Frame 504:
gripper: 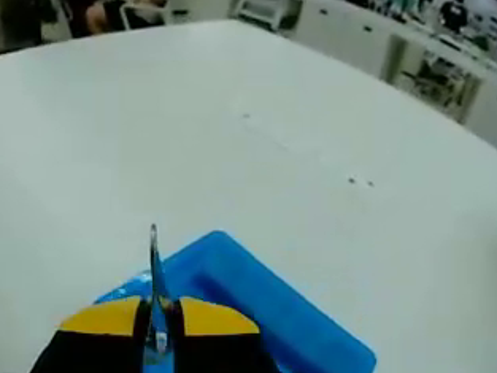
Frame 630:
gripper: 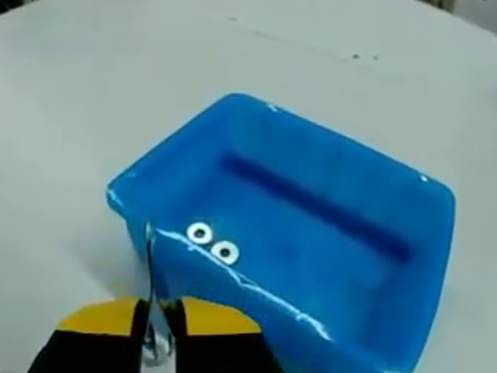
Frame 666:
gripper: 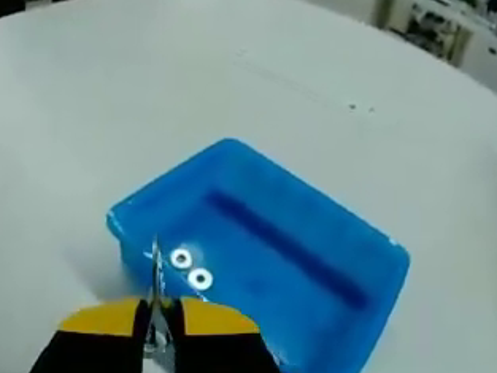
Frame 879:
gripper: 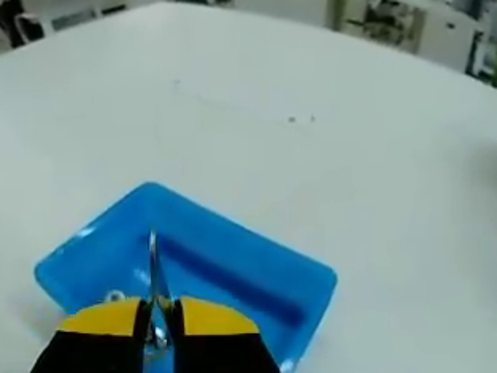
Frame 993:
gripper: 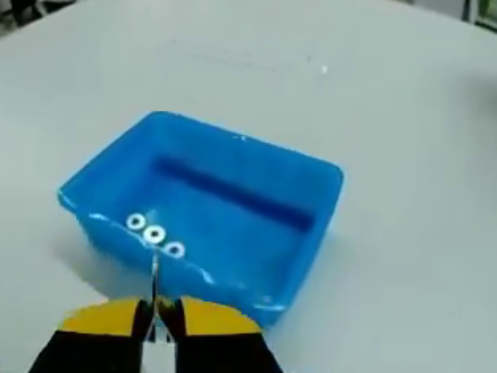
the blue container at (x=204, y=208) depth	27.0 centimetres.
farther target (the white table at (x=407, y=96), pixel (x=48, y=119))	The white table at (x=407, y=96).
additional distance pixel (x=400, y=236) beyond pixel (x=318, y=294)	3.6 centimetres.
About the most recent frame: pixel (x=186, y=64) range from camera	45.6 centimetres.
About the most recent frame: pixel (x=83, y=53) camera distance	49.4 centimetres.
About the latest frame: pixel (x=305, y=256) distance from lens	18.6 centimetres.
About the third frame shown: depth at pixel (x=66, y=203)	24.1 centimetres.
